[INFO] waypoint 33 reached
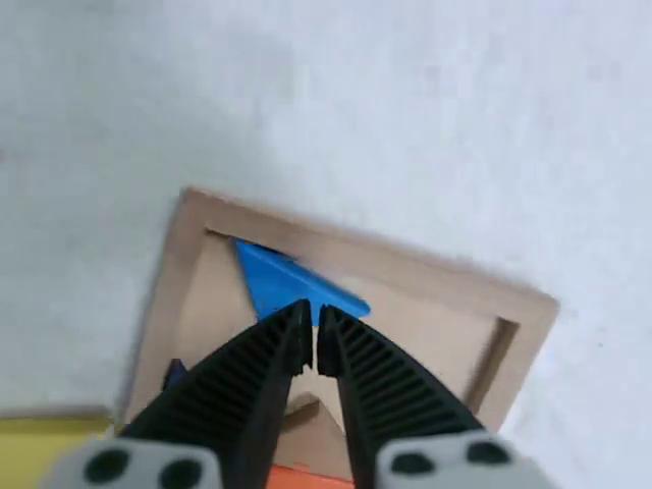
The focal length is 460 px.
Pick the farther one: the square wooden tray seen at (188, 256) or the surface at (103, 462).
square wooden tray seen at (188, 256)

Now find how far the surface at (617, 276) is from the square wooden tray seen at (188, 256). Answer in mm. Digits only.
135

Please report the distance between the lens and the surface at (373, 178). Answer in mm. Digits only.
138

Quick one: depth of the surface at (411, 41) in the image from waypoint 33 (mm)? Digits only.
127

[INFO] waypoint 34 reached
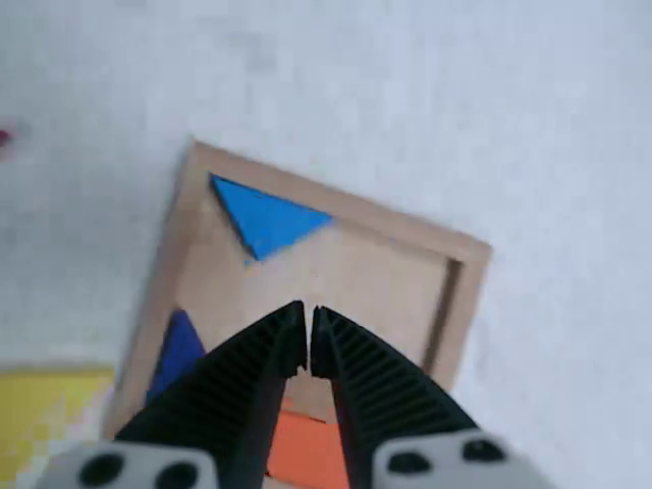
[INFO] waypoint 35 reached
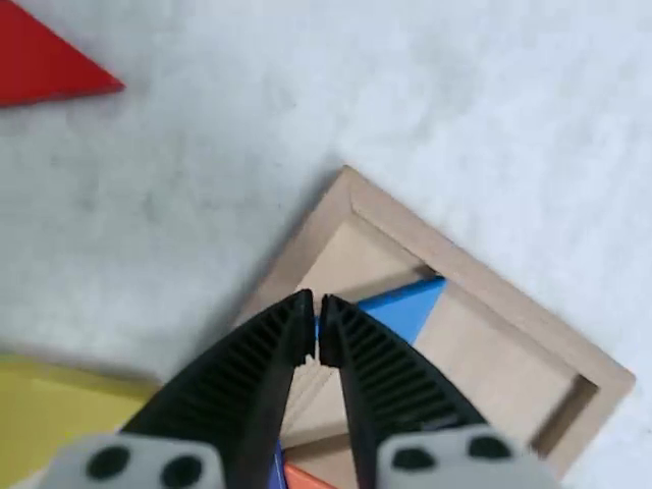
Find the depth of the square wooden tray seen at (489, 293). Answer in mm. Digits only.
144

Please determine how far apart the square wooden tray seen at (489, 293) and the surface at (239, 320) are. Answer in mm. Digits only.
78

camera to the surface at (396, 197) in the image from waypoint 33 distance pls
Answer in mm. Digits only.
139

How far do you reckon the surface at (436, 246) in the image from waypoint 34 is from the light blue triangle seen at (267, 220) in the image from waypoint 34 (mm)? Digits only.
67

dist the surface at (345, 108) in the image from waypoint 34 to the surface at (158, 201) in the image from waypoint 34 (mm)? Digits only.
81

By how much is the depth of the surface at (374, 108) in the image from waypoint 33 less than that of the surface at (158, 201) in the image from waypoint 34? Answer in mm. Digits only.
44

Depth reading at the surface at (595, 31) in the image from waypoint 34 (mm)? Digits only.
188

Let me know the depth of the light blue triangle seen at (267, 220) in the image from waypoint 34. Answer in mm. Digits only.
175

